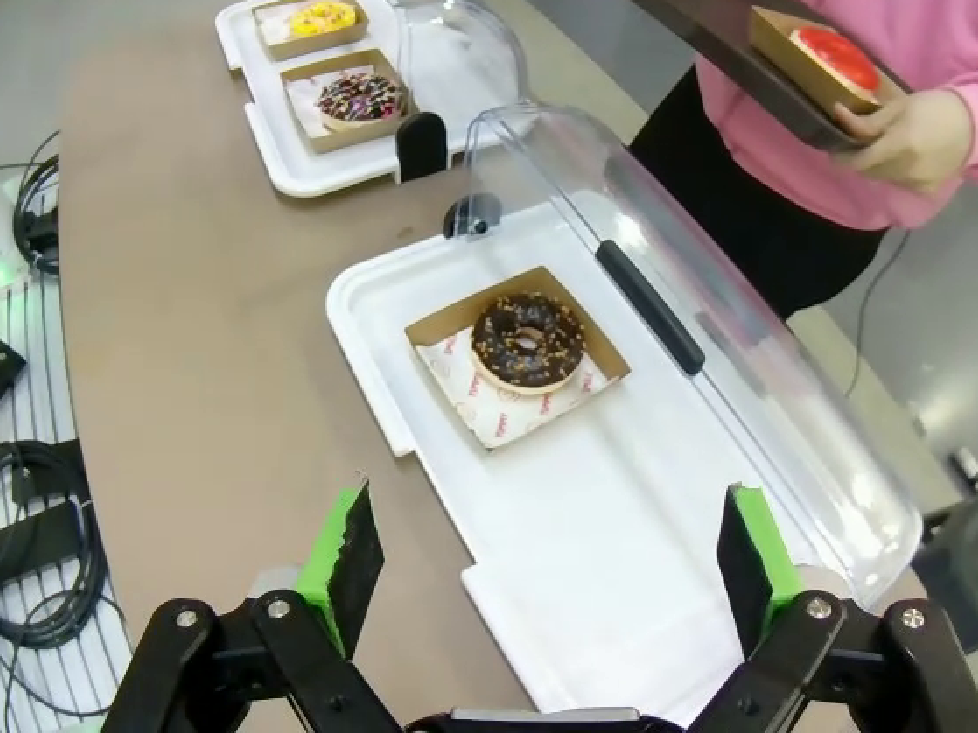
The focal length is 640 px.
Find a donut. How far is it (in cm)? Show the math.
Pixel: (529, 340)
Edge pixels: (474, 325), (580, 360)
Span in the image = √((580 − 474)² + (360 − 325)²) = 112 px
Real span ≈ 9.3 cm
Depth = focal length × real span ÷ span in the image = 640 × 9.3 ÷ 112 = 53.1 cm
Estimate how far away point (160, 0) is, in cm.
245.3
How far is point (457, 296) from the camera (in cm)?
56.2
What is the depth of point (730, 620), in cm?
43.1
